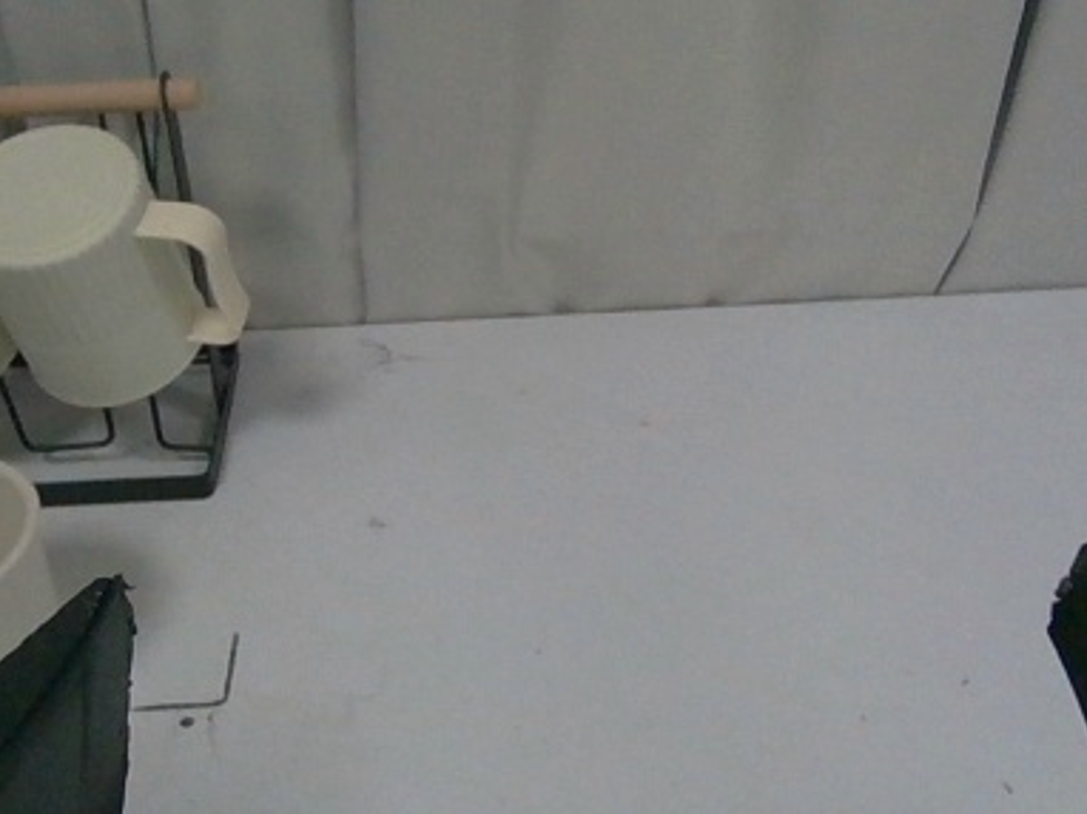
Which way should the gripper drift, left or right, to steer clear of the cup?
Right.
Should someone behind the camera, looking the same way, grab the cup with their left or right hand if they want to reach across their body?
Right.
